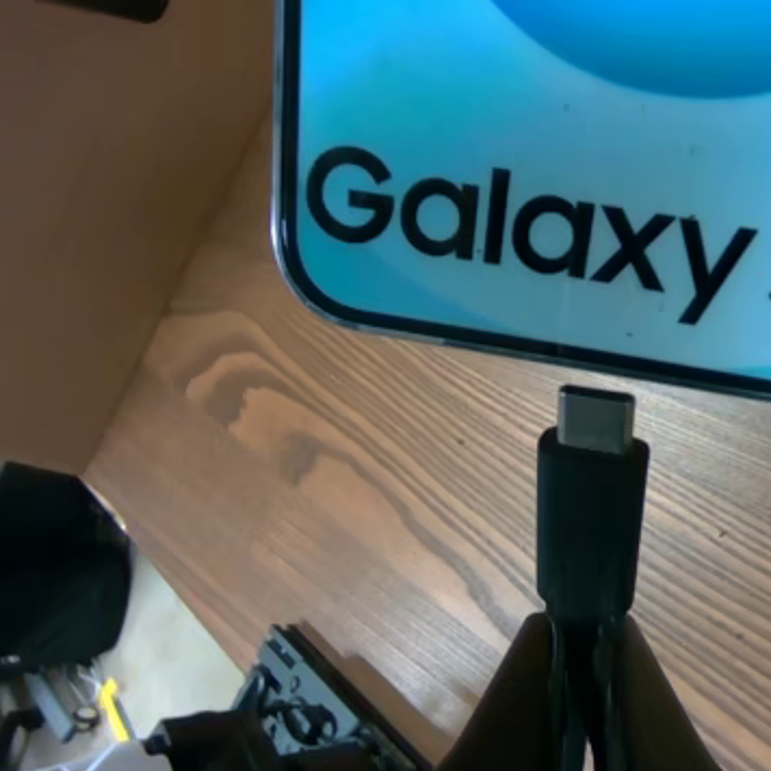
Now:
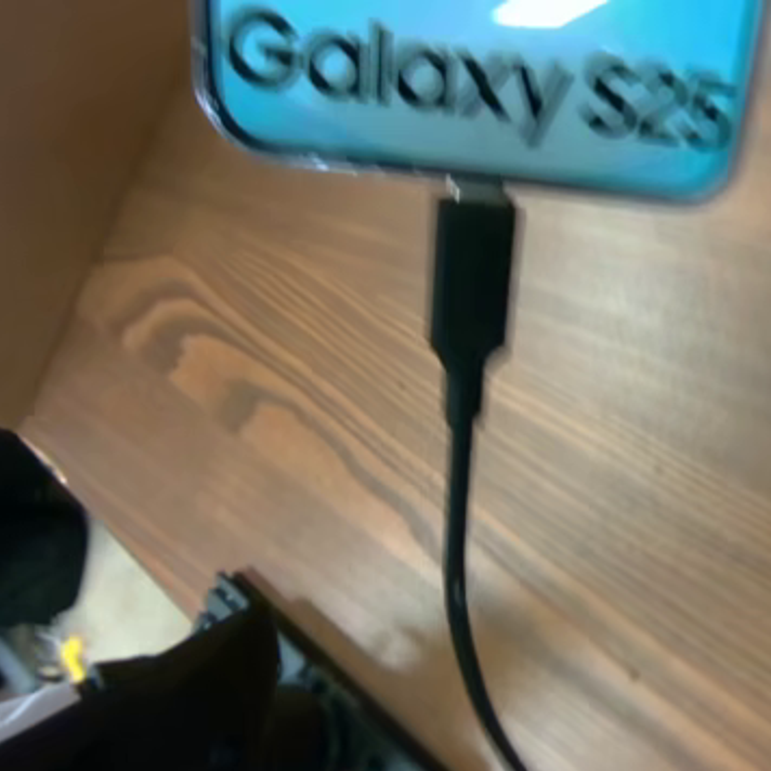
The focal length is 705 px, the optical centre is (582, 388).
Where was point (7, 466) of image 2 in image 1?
[59, 506]
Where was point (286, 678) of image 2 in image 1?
[341, 737]
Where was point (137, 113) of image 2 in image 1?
[211, 175]
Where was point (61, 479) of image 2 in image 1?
[122, 526]
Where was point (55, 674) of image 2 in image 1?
[92, 716]
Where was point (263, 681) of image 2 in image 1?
on the gripper
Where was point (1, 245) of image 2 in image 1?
[79, 299]
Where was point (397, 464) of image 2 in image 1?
[455, 521]
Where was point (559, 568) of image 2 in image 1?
hidden
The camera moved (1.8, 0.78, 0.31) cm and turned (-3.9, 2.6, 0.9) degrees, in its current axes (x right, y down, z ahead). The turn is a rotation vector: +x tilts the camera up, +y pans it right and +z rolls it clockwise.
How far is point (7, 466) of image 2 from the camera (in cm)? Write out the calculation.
Match in image 1: (59, 506)
Lens distortion: too large to triangulate
Estimated depth: about 180.9 cm
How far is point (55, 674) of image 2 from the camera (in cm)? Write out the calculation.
Match in image 1: (92, 716)
Lens distortion: small
Without the rotation = (92, 716) rotated by (3.9, -2.6, -0.9) degrees = (63, 677)
Shift in x = 63 - 55 = 8 px, too small to triangulate
Estimated depth: about 183.8 cm
